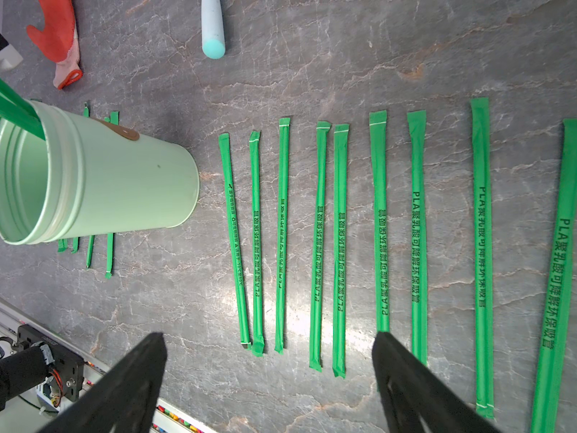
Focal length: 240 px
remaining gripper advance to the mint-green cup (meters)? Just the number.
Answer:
0.114
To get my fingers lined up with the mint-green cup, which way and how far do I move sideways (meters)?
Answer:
left by 0.140
